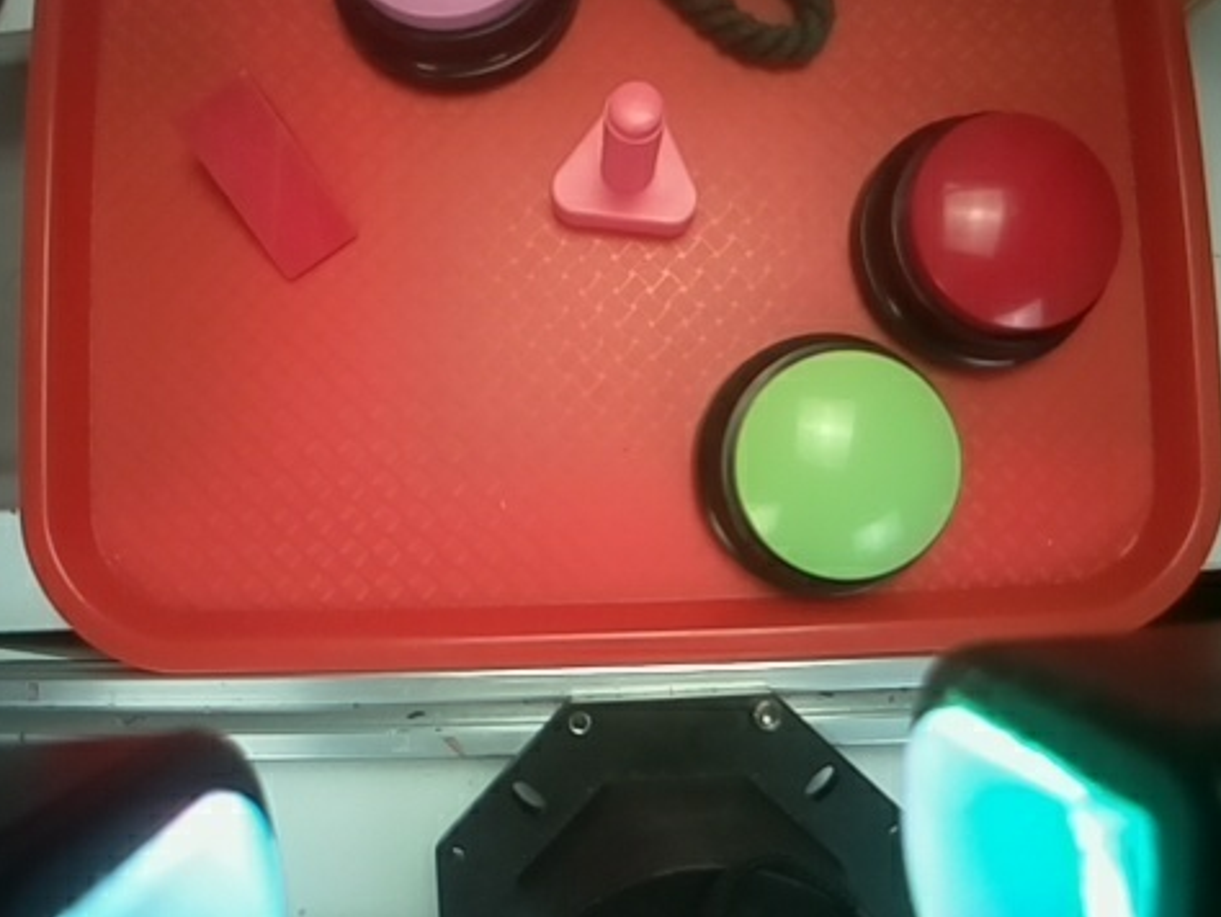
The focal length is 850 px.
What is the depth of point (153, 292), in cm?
29.3
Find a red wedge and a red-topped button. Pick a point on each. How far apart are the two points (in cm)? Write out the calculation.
Red wedge: pixel (266, 179), depth ≈ 28.6 cm
Red-topped button: pixel (1005, 222), depth ≈ 26.2 cm
Offset across the image ≈ 24.3 cm
Depth offset = 28.6 − 26.2 = 2.4 cm
Distance = √(offset across the image² + depth offset²) = √(24.3² + 2.4²) = 24.4 cm
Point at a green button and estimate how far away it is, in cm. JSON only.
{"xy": [843, 457], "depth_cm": 26.0}
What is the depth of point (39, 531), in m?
0.277
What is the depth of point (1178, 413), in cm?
28.7
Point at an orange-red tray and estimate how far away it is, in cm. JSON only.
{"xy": [464, 544], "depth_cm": 29.3}
